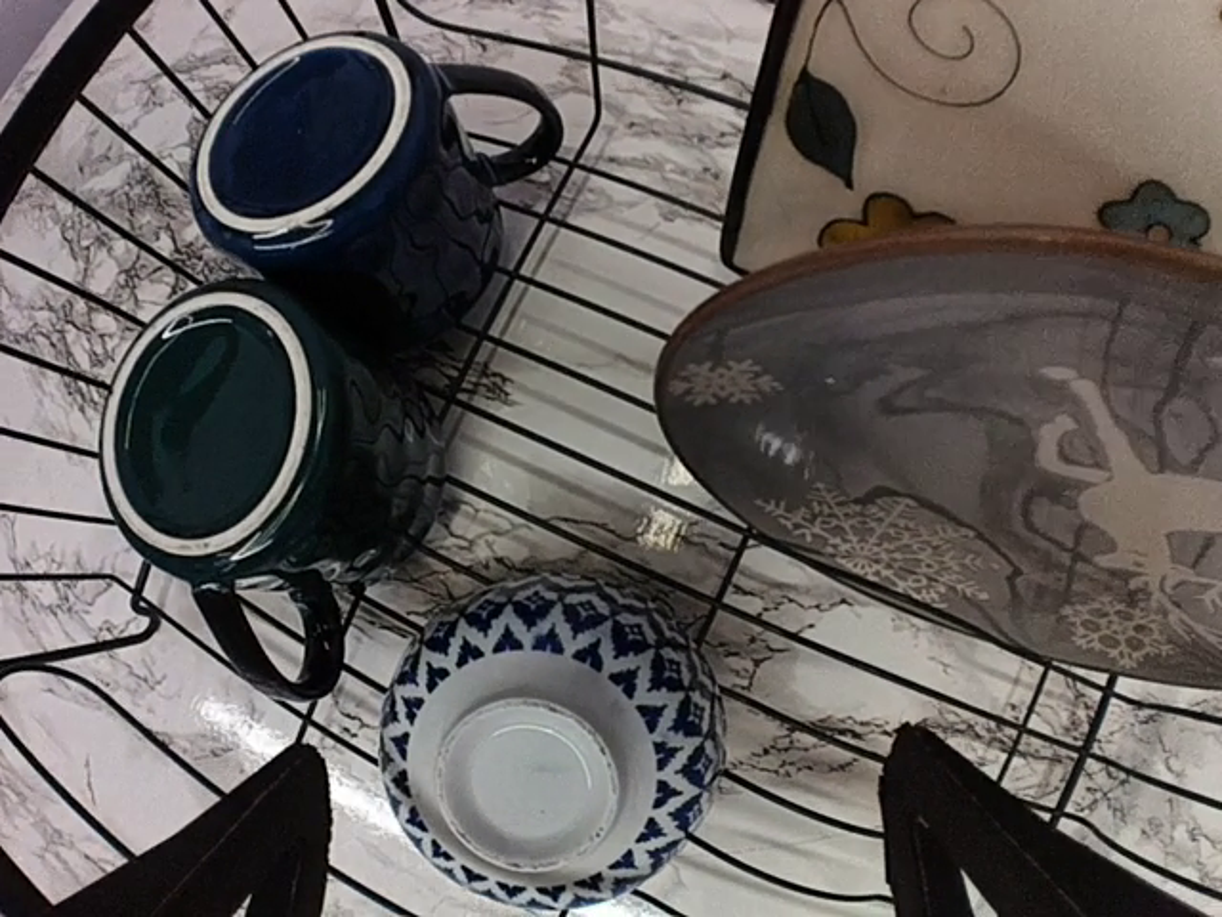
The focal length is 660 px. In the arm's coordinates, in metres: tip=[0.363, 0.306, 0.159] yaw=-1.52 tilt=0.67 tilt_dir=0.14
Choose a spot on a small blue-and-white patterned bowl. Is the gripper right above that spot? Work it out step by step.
Small blue-and-white patterned bowl: at (550, 736)
Where the gripper would land: (619, 711)
Gap right in the picture ≈ -0.017 m
Gap up in the picture ≈ -0.005 m
Picture right, in the arm's axes = (cos(yaw), sin(yaw)) = (cos(-1.52), sin(-1.52)) = (0.051, -0.999)
Picture up, in the arm's axes = (-sin(yaw), cos(yaw)) = (0.999, 0.051)
Move = gap right × picture right + gap up × picture up = -0.017 × (0.051, -0.999) + (-0.005) × (0.999, 0.051) = (-0.006, 0.017) m
Target = tip + move = (0.363, 0.306) + (-0.006, 0.017) = (0.357, 0.323) m
Length of the move = √((-0.006)² + 0.017²) = 0.018 m
Lined up (within 0.02 m)? 0.018 < 0.02, so yes
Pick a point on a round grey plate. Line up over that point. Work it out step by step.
Round grey plate: at (953, 478)
Where the gripper would land: (619, 711)
Gap right in the picture ≈ 0.084 m
Gap up in the picture ≈ 0.055 m
Picture right, in the arm's axes = (cos(yaw), sin(yaw)) = (cos(-1.52), sin(-1.52)) = (0.051, -0.999)
Picture up, in the arm's axes = (-sin(yaw), cos(yaw)) = (0.999, 0.051)
Move = gap right × picture right + gap up × picture up = 0.084 × (0.051, -0.999) + 0.055 × (0.999, 0.051) = (0.059, -0.081) m
Target = tip + move = (0.363, 0.306) + (0.059, -0.081) = (0.422, 0.225) m
Length of the move = √(0.059² + (-0.081)²) = 0.100 m
Lined up before moving (within 0.02 m)? 0.100 ≥ 0.02, so no
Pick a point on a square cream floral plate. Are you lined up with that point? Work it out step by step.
Square cream floral plate: at (991, 117)
Where the gripper would land: (619, 711)
Gap right in the picture ≈ 0.103 m
Gap up in the picture ≈ 0.145 m
Picture right, in the arm's axes = (cos(yaw), sin(yaw)) = (cos(-1.52), sin(-1.52)) = (0.051, -0.999)
Picture up, in the arm's axes = (-sin(yaw), cos(yaw)) = (0.999, 0.051)
Move = gap right × picture right + gap up × picture up = 0.103 × (0.051, -0.999) + 0.145 × (0.999, 0.051) = (0.150, -0.096) m
Target = tip + move = (0.363, 0.306) + (0.150, -0.096) = (0.513, 0.210) m
Length of the move = √(0.150² + (-0.096)²) = 0.178 m
Lined up (within 0.02 m)? 0.178 ≥ 0.02, so no
